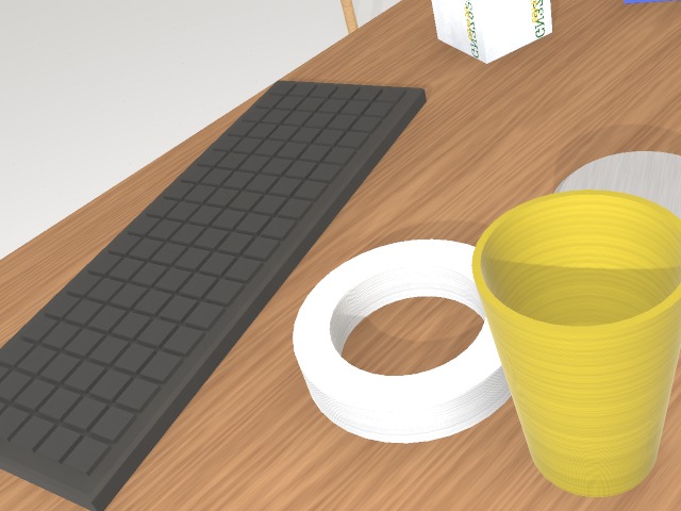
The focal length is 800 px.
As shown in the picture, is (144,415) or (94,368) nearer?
(144,415)

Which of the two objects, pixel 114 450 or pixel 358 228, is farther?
pixel 358 228

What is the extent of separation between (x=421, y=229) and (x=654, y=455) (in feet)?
0.65

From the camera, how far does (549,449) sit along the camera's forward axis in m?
0.30

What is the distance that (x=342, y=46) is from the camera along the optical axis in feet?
2.25

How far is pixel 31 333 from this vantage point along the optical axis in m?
0.45

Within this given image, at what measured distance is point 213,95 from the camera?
225.4 cm

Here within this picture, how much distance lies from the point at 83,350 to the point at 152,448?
78 mm

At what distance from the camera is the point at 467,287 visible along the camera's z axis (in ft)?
1.31

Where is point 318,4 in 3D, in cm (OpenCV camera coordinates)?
(-7.1, -81.4, 258.5)

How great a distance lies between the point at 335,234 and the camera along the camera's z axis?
1.585 feet

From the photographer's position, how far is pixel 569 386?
0.863 feet

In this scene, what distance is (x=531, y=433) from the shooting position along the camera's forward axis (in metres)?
0.31

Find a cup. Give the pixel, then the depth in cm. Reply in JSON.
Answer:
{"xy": [585, 372], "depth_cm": 25.5}

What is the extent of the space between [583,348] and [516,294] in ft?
0.21

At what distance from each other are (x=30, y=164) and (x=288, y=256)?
6.353ft

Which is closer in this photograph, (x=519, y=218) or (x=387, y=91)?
(x=519, y=218)

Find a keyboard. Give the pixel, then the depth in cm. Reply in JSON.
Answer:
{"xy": [184, 285], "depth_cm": 45.1}

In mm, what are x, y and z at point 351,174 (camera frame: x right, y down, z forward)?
(7, -52, 505)
